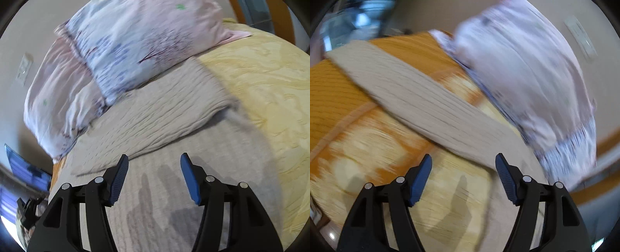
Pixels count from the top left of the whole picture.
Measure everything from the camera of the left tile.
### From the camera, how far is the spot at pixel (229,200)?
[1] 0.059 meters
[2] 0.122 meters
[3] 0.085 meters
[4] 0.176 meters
[1]

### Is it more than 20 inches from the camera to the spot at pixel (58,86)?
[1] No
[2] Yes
[1]

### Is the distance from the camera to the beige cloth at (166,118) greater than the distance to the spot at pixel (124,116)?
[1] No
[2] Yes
[1]

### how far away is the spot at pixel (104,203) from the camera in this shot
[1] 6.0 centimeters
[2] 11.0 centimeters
[1]

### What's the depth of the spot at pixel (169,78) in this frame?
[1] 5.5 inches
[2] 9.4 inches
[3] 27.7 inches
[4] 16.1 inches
[2]

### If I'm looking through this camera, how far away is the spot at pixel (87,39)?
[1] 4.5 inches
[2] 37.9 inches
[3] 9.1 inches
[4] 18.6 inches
[3]

